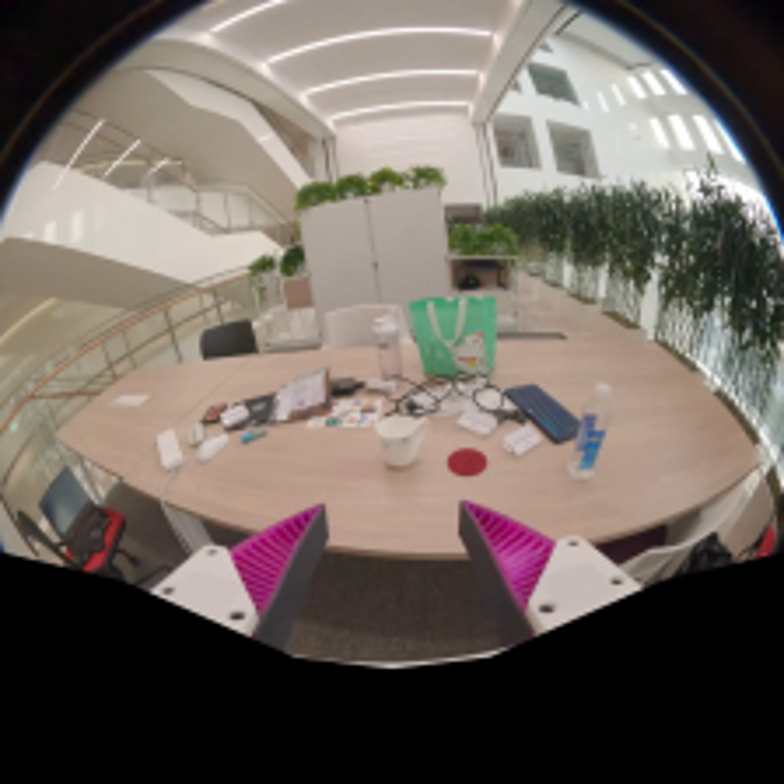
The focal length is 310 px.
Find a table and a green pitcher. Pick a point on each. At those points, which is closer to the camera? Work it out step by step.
Table: pixel (526, 484), depth ≈ 57.2 cm
Green pitcher: pixel (449, 337), depth ≈ 96.0 cm
Depths: 57.2 < 96.0
Answer: table
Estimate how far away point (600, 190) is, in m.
2.079
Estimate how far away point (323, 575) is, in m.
1.517
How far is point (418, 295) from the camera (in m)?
3.228
